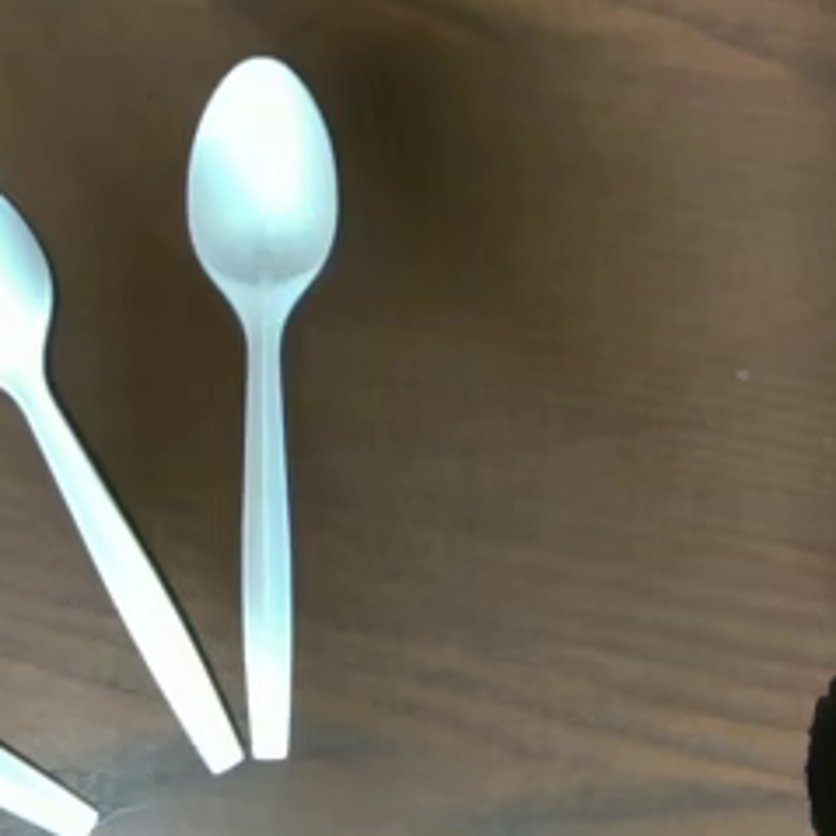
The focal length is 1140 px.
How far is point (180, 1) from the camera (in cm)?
30.4
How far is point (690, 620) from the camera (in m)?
0.272
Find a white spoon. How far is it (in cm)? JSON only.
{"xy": [264, 166], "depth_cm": 28.5}
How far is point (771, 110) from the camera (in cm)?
30.4
